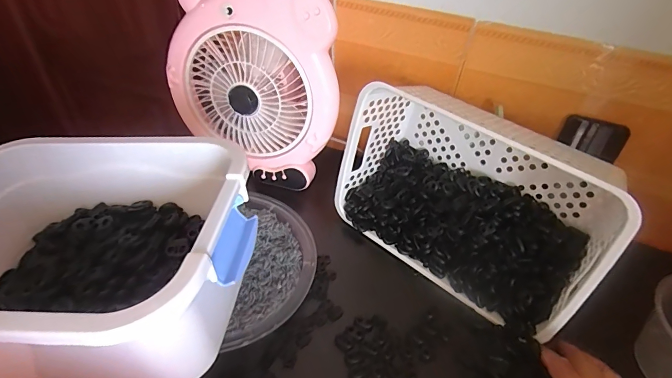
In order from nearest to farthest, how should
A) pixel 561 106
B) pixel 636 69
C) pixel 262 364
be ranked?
pixel 262 364
pixel 636 69
pixel 561 106

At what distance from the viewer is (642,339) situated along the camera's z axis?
45.6cm

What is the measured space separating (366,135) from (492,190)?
0.177 meters

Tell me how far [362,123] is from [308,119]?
0.273 ft

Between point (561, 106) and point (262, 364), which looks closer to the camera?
point (262, 364)

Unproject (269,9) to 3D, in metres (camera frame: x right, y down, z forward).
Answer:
(-0.080, -0.216, 0.467)

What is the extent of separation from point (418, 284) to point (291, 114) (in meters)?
0.280

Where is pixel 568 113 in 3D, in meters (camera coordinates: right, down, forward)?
(0.313, -0.101, 0.518)

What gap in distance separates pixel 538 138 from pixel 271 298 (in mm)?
361

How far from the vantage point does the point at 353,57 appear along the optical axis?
57.4 centimetres

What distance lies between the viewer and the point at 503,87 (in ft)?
1.730

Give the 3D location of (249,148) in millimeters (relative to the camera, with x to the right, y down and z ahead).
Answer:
(-131, -61, 588)

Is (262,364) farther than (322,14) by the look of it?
No

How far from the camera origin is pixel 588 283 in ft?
1.221

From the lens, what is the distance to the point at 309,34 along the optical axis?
1.552ft

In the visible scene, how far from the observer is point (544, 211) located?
0.460 metres

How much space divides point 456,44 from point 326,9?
7.12 inches

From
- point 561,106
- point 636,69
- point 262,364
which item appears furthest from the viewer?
point 561,106

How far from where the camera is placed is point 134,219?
0.368 meters

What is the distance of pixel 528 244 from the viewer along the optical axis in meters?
0.446

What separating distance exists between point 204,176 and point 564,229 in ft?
1.295

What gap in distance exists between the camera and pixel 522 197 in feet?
1.588
